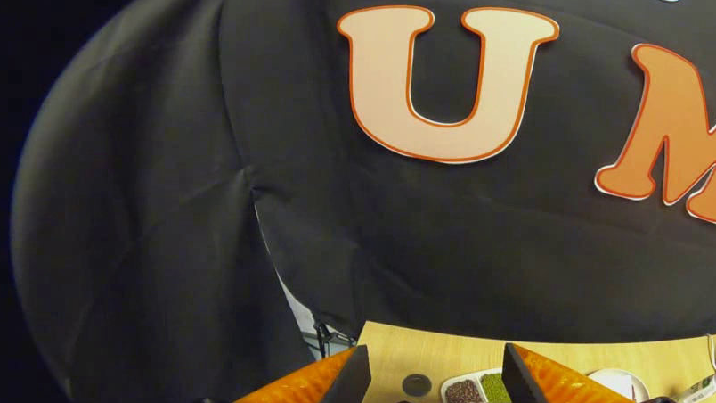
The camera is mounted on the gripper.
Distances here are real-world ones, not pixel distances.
The straight-line distance between the spot at pixel (626, 385) and the spot at pixel (215, 229) is 92.2 cm.
Comparing how far the spot at pixel (393, 88) and the spot at pixel (490, 55) are from the camera, the nearer is the spot at pixel (490, 55).
The Euclidean distance from the spot at pixel (393, 88) to the spot at pixel (313, 247) measures 48.5 cm.
